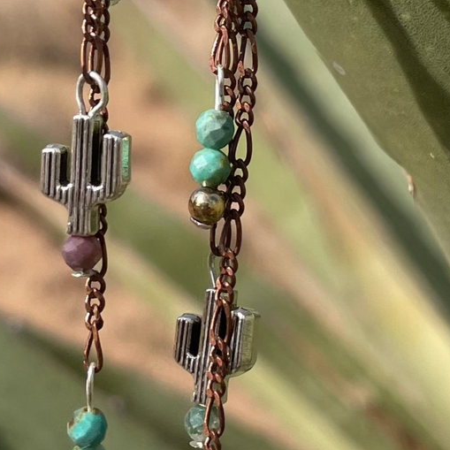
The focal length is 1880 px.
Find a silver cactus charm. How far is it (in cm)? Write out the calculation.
Position in the image: (86, 172)
Endpoints: (72, 235), (100, 110)
Apparent span = √((100 - 72)² + (235 - 110)²) = 128 px
Actual span ≈ 1.2 cm
Depth = focal length × actual span / apparent span = 1880 × 1.2 / 128 = 17.6 cm
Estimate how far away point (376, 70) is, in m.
0.157
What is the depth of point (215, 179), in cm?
16.9
